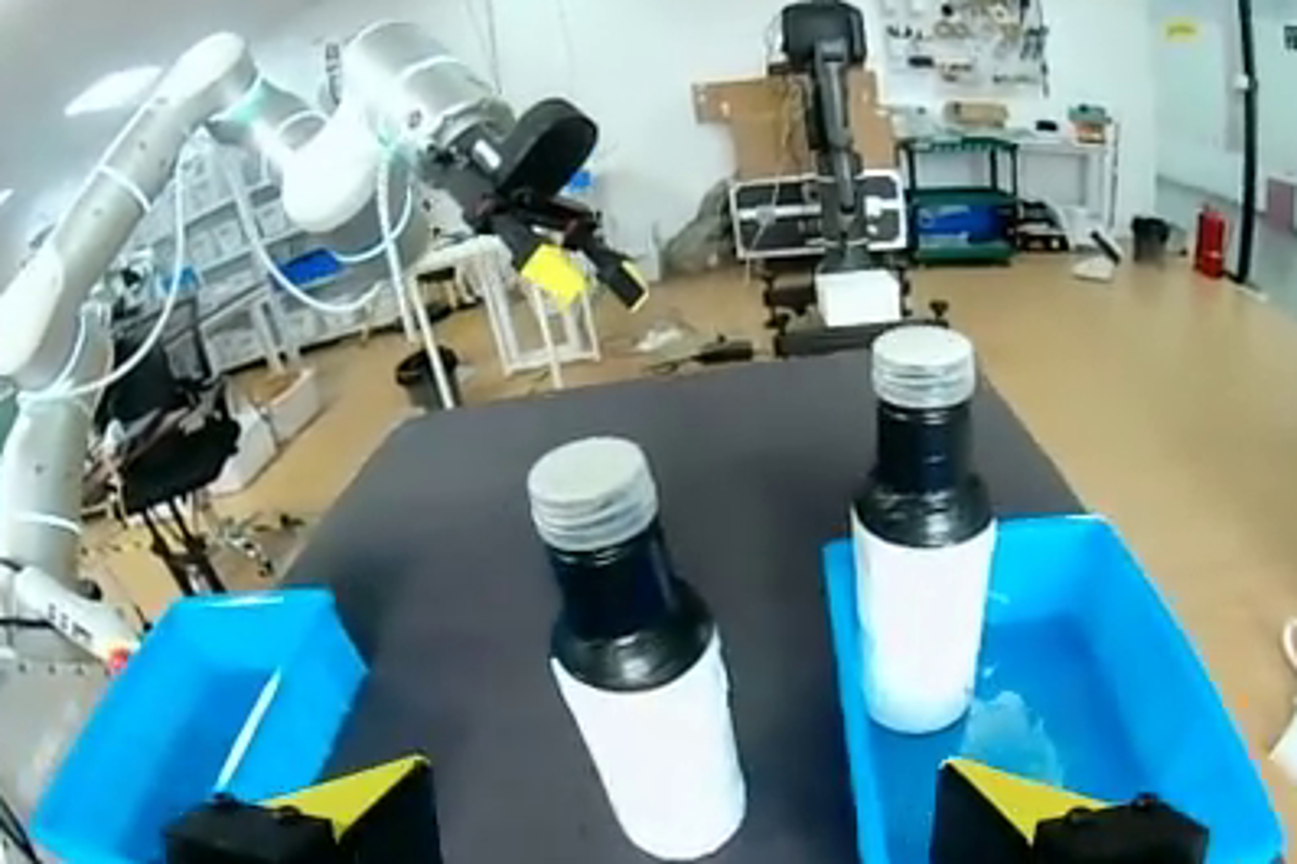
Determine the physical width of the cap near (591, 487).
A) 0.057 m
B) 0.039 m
B) 0.039 m
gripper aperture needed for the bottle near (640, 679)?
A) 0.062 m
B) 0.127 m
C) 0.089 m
A) 0.062 m
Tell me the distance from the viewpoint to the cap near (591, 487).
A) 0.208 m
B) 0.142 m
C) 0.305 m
A) 0.208 m
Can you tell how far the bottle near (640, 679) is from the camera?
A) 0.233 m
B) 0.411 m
A) 0.233 m
